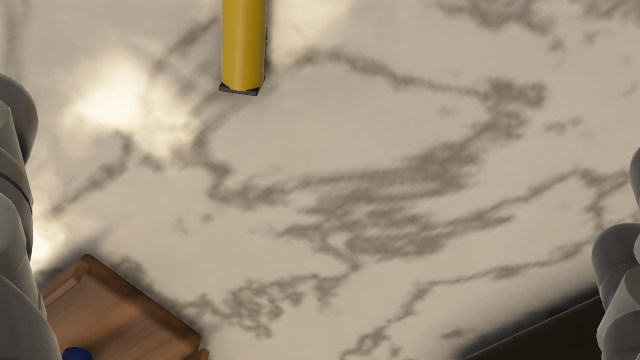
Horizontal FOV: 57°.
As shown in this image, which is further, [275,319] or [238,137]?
[275,319]

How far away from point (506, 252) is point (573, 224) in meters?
0.053

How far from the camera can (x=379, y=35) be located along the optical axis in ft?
1.179

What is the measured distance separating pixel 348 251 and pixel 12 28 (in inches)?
10.98

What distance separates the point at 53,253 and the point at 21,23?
0.638 feet

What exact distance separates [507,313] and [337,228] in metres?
0.167

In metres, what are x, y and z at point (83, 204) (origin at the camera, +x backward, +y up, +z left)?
(-0.446, -0.019, 0.180)

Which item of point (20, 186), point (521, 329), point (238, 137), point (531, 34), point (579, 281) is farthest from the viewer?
point (521, 329)

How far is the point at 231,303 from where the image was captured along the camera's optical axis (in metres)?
0.499

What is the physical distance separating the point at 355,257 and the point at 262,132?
0.130 meters

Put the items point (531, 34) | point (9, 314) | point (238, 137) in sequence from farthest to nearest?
point (238, 137) > point (531, 34) > point (9, 314)

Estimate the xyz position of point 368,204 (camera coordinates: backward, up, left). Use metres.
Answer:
(-0.433, -0.018, -0.036)

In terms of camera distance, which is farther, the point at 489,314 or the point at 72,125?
the point at 489,314

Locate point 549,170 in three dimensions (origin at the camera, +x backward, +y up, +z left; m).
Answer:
(-0.408, 0.007, -0.160)

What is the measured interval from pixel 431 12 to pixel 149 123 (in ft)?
0.659

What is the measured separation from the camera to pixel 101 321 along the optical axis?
49.0 cm

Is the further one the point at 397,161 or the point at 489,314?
the point at 489,314

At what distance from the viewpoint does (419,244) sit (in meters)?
0.452

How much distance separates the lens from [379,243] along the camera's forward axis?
45.3 cm

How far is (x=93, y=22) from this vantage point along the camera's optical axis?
1.193ft

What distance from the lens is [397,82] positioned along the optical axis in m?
0.376

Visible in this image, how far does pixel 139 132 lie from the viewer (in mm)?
407

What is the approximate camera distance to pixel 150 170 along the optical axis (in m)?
0.425
